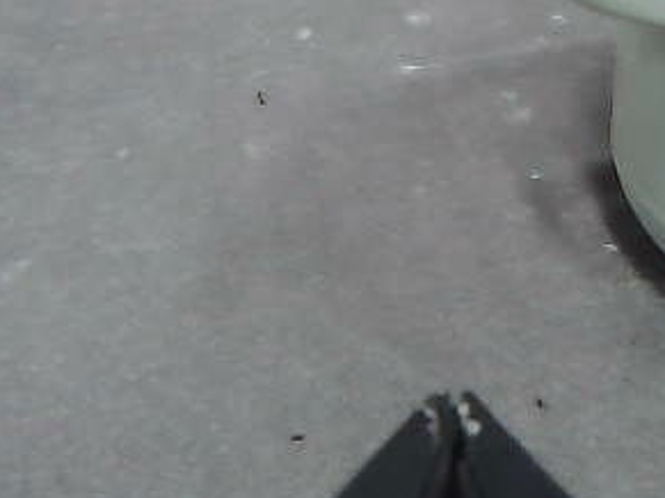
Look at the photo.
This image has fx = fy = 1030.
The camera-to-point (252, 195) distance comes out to 44 centimeters.
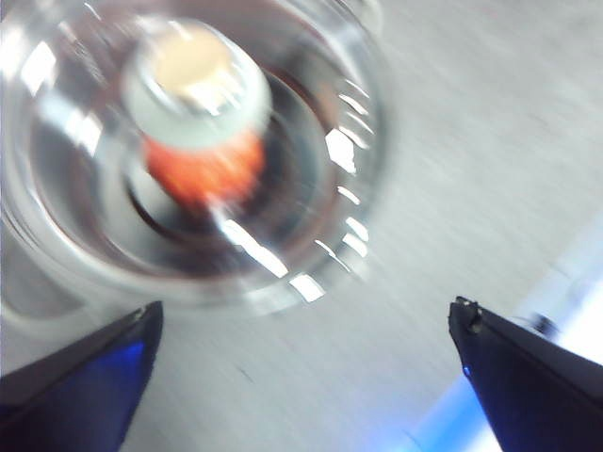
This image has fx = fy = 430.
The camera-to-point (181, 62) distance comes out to 21 centimeters.
